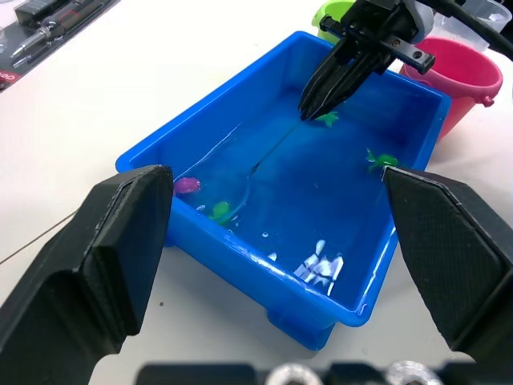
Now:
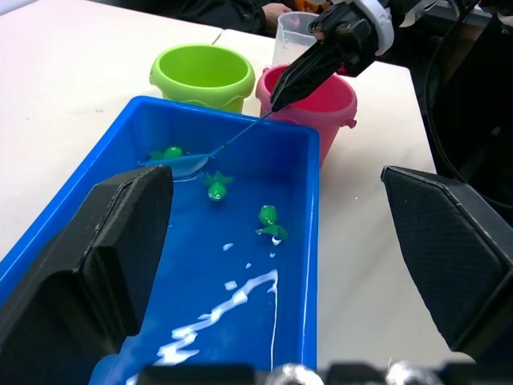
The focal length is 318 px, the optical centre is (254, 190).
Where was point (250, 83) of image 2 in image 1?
hidden
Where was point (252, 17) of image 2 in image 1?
out of view
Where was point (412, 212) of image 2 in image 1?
on the gripper
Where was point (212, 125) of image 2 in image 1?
hidden
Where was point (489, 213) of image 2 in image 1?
on the gripper
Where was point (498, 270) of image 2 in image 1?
on the gripper
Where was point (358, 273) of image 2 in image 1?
hidden
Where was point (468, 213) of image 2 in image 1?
on the gripper
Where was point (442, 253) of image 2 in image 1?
on the gripper
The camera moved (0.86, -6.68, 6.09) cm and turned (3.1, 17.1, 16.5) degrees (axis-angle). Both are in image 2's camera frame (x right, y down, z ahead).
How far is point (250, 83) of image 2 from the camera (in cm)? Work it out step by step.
Same point in image 1: hidden, so can't triangulate
Depth by eye ≈ 35.3 cm
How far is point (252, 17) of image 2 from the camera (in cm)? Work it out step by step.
Same point in image 1: out of view, so can't triangulate
Depth by eye ≈ 88.2 cm
